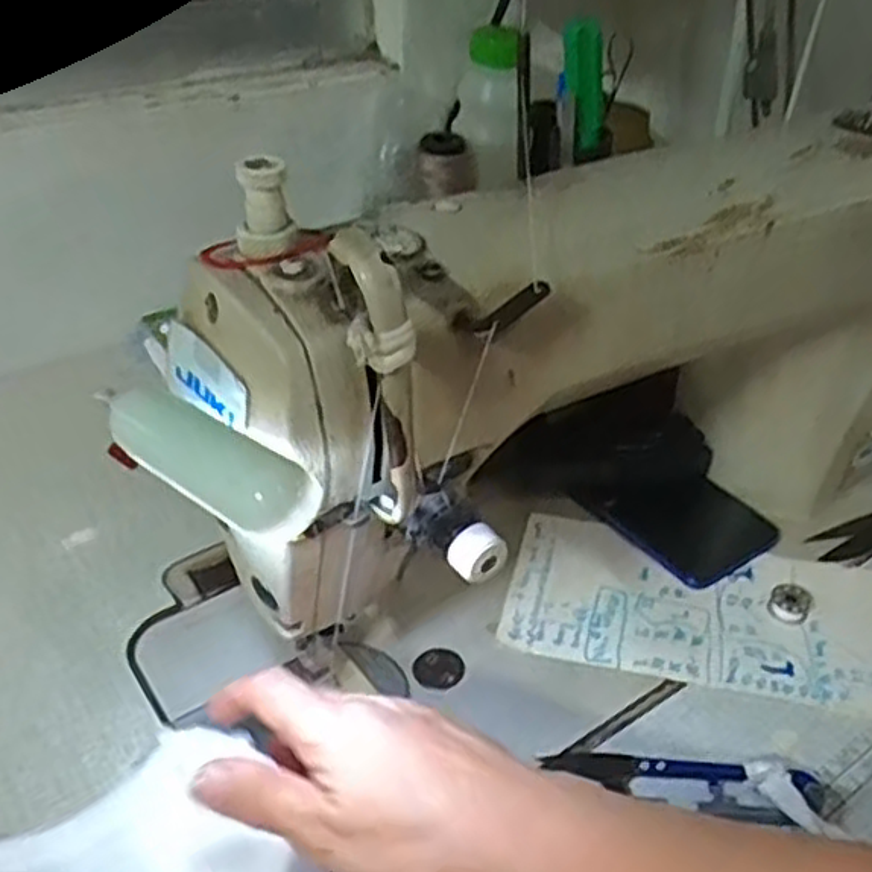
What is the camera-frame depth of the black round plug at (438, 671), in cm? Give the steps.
Edge pixels: (411, 669), (465, 669)
True span across the line of sight: about 2.6 cm
Span in the image = 465 - 411 = 54 px
Focal length: about 920 px
Depth = focal length * true span / span in the image = 920 * 2.6 / 54 = 44.3 cm
